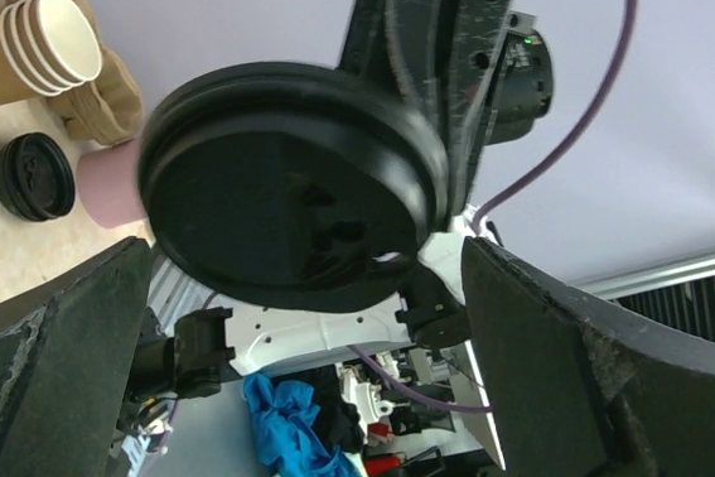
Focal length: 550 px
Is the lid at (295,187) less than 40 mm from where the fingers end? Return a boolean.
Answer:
true
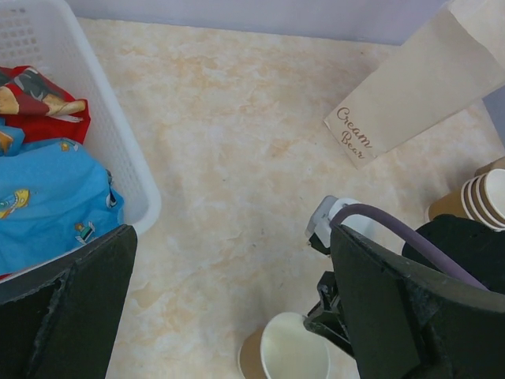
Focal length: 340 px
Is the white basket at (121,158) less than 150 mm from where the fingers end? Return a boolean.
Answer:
false
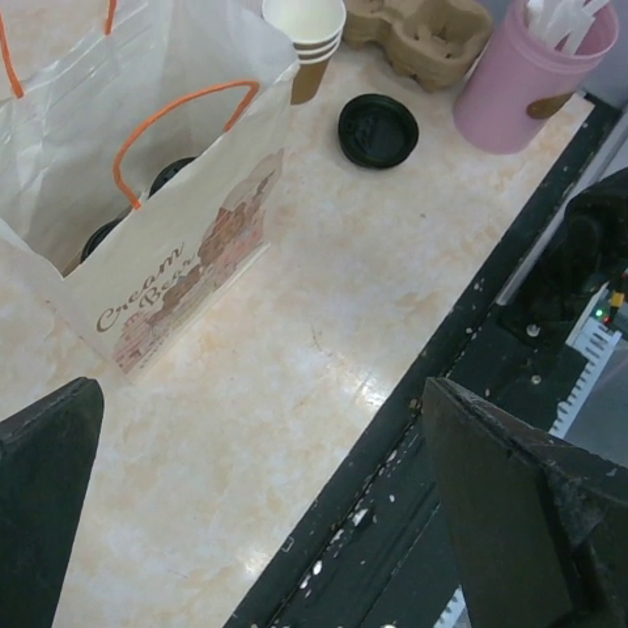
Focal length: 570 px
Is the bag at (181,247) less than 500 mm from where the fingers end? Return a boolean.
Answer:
true
